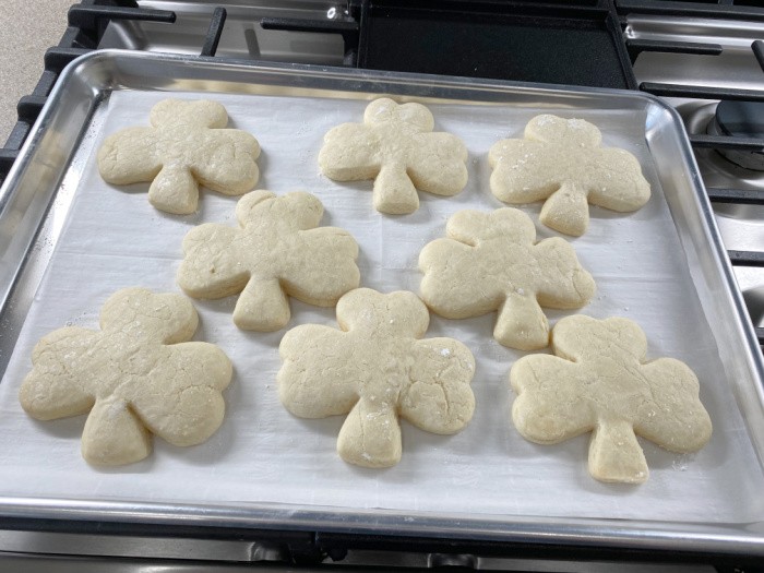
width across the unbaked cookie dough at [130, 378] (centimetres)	12.0
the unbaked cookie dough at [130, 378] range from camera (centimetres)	47.9
